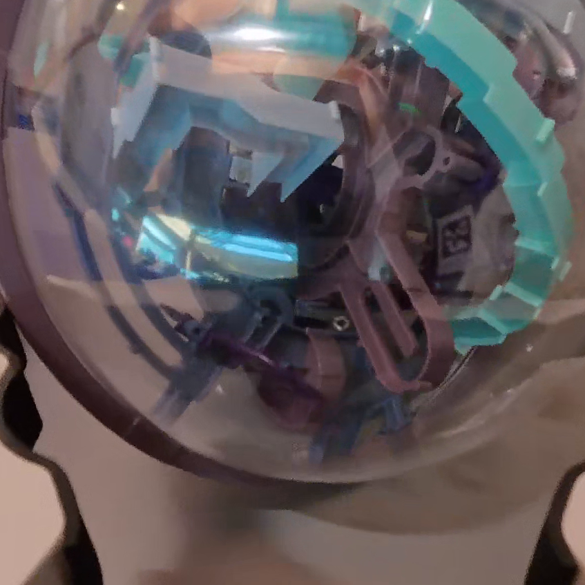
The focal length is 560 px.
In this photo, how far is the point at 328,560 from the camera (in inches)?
6.43

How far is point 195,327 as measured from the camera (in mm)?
107

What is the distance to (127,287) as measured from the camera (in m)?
0.107

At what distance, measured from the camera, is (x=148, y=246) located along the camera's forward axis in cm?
10.4

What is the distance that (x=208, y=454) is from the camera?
119 millimetres

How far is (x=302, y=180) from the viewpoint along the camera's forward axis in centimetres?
10.1

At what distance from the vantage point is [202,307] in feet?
0.347

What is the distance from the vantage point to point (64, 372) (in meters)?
0.115

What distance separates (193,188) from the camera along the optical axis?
0.334 ft

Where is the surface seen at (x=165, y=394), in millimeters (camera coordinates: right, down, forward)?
(-26, 21, 113)
